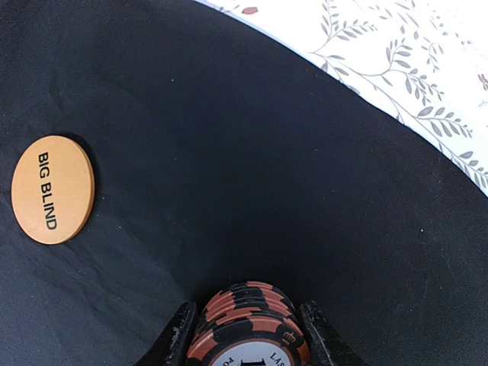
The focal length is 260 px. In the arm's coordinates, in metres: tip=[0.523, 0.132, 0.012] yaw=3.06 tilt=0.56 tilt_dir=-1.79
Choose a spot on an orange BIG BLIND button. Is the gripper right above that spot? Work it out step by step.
Orange BIG BLIND button: at (53, 200)
Where the gripper would land: (249, 314)
Error right in the image ≈ -0.084 m
Error up in the image ≈ 0.045 m
Image right, in the arm's axes = (cos(yaw), sin(yaw)) = (cos(3.06), sin(3.06)) = (-0.997, 0.082)
Image up, in the arm's axes = (-sin(yaw), cos(yaw)) = (-0.082, -0.997)
Move = error right · image right + error up · image up = -0.084 · (-0.997, 0.082) + 0.045 · (-0.082, -0.997) = (0.080, -0.052) m
Goal = tip + move = (0.523, 0.132) + (0.080, -0.052) = (0.603, 0.080) m
Length of the move = √(0.080² + (-0.052)²) = 0.095 m
Lined up (within 0.02 m)? 0.095 ≥ 0.02, so no
